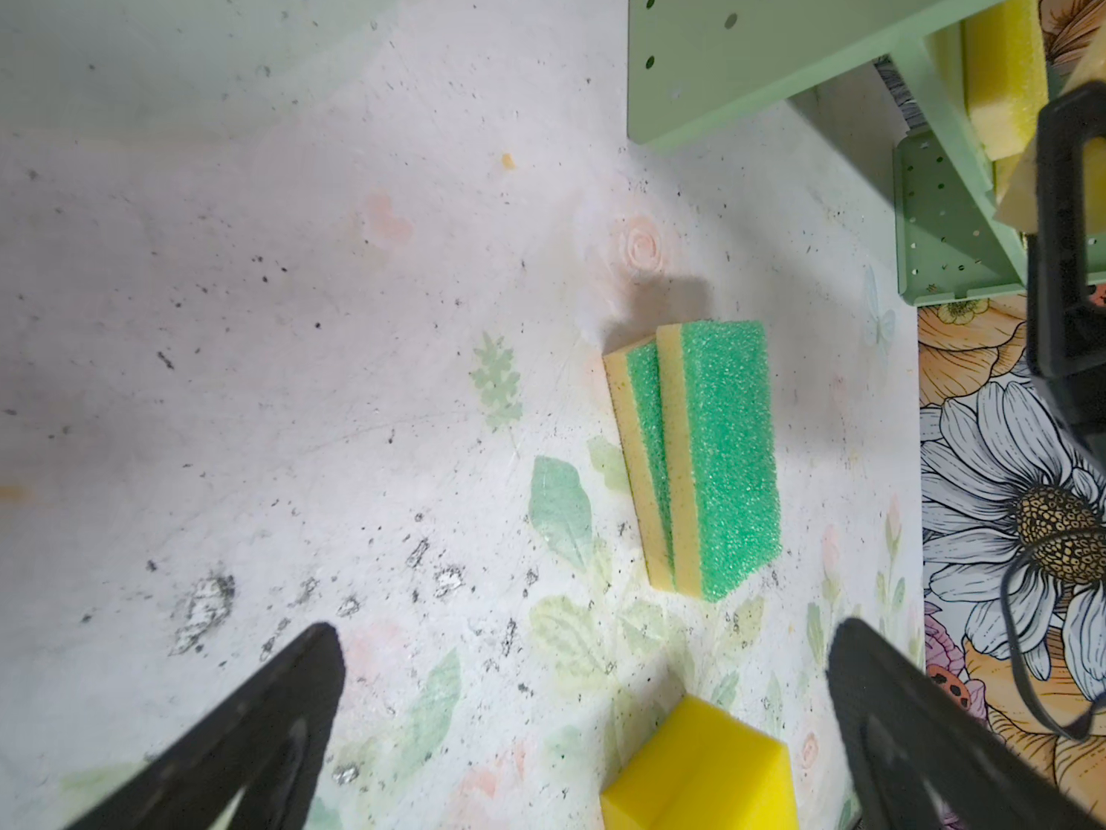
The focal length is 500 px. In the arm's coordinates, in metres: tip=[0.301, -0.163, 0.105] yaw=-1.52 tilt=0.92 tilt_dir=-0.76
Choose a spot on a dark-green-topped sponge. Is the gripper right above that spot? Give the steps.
Dark-green-topped sponge: at (713, 367)
Going straight down, the gripper lands at: (382, 564)
Gap right in the image ≈ 0.131 m
Gap up in the image ≈ 0.067 m
Image right, in the arm's axes = (cos(yaw), sin(yaw)) = (cos(-1.52), sin(-1.52)) = (0.051, -0.999)
Image up, in the arm's axes = (-sin(yaw), cos(yaw)) = (0.999, 0.051)
Move = gap right × image right + gap up × image up = 0.131 × (0.051, -0.999) + 0.067 × (0.999, 0.051) = (0.074, -0.127) m
Target = tip + move = (0.301, -0.163) + (0.074, -0.127) = (0.375, -0.290) m
Distance to move = √(0.074² + (-0.127)²) = 0.147 m
Lined up (within 0.02 m)? 0.147 ≥ 0.02, so no
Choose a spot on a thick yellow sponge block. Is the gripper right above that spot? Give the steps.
Thick yellow sponge block: at (708, 776)
Going straight down, the gripper lands at: (382, 564)
Gap right in the image ≈ 0.138 m
Gap up in the image ≈ -0.103 m
Image right, in the arm's axes = (cos(yaw), sin(yaw)) = (cos(-1.52), sin(-1.52)) = (0.051, -0.999)
Image up, in the arm's axes = (-sin(yaw), cos(yaw)) = (0.999, 0.051)
Move = gap right × image right + gap up × image up = 0.138 × (0.051, -0.999) + (-0.103) × (0.999, 0.051) = (-0.096, -0.143) m
Target = tip + move = (0.301, -0.163) + (-0.096, -0.143) = (0.205, -0.306) m
Distance to move = √((-0.096)² + (-0.143)²) = 0.172 m
Lined up (within 0.02 m)? 0.172 ≥ 0.02, so no
